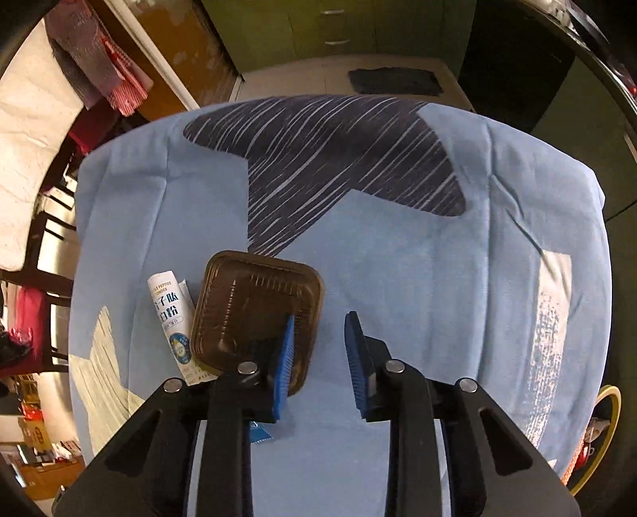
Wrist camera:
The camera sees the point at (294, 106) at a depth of 15.0 cm.
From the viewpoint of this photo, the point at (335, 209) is 14.8 cm away.
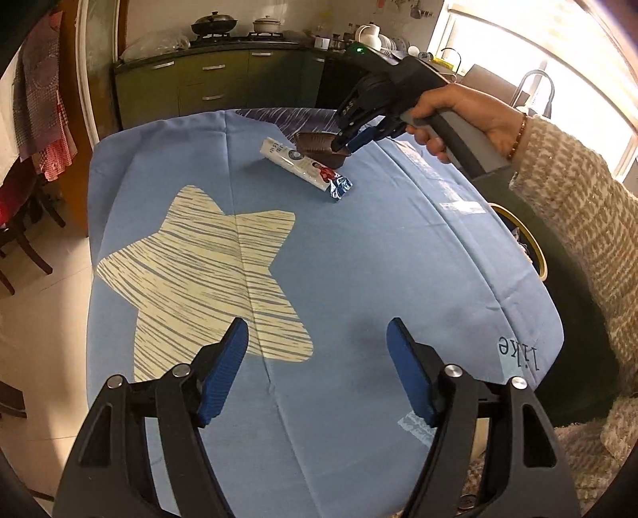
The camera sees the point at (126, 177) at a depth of 24.7 cm.
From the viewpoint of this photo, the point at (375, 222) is 26.8 cm away.
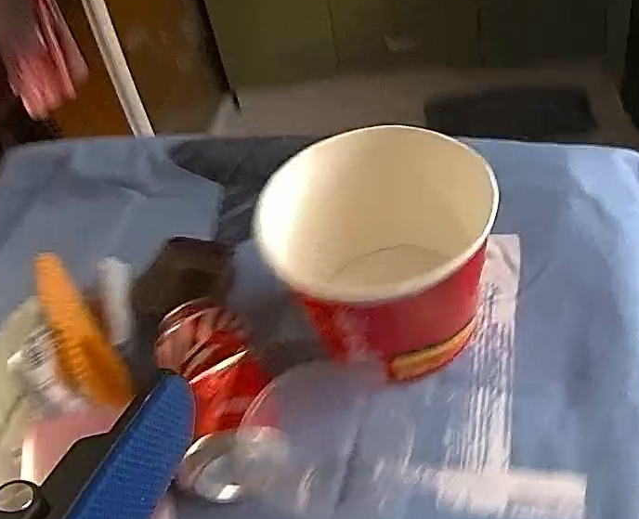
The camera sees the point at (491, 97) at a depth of 171.2 cm.
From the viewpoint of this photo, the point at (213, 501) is 31.4 cm away.
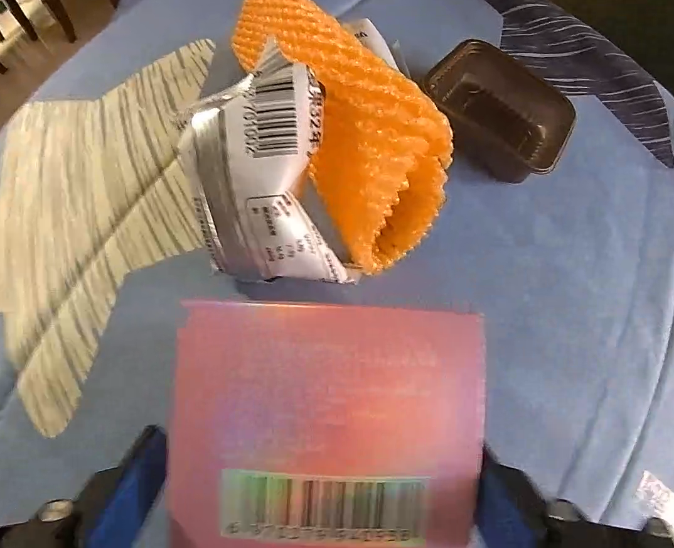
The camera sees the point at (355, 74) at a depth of 9.6 cm.
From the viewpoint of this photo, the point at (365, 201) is 10.4 cm away.
